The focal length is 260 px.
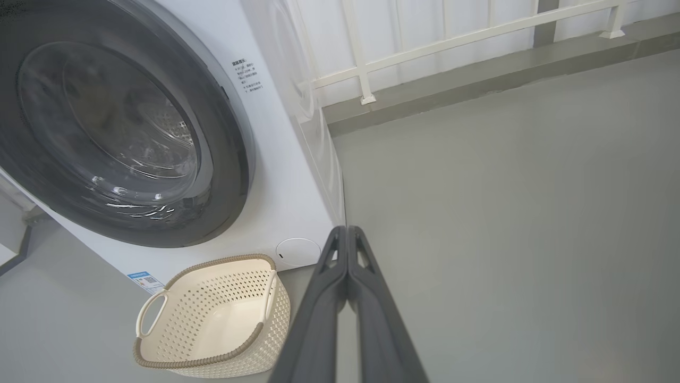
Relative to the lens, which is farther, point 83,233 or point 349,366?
point 83,233

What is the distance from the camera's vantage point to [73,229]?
542 millimetres

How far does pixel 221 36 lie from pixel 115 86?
0.188 metres

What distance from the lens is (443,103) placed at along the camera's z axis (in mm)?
1053

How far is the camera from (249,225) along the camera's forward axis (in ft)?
1.775

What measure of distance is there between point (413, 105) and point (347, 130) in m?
0.288

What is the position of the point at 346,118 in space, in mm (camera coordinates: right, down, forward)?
(44, -297, 1077)

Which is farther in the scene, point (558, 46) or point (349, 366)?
point (558, 46)

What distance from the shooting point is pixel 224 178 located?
0.419 meters

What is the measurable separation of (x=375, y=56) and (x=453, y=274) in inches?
36.66

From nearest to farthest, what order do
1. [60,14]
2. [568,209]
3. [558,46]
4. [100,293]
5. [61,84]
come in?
[60,14] → [61,84] → [568,209] → [100,293] → [558,46]

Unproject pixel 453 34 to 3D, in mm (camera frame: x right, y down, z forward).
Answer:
(479, -634, 1035)

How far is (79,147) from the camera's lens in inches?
18.44

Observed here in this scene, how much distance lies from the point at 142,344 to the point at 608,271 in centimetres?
85.1

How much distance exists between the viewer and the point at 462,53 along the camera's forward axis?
3.671 ft

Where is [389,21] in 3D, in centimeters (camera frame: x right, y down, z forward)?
(21.0, -66.8, 100.8)

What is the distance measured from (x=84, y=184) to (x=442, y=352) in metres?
0.707

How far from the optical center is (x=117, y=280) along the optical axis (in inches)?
33.10

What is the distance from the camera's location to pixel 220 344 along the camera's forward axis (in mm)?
566

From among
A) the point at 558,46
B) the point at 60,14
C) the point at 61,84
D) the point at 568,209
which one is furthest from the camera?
the point at 558,46

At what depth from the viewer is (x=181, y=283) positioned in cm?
57.9

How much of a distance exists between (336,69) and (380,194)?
2.116ft

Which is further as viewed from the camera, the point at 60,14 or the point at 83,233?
the point at 83,233
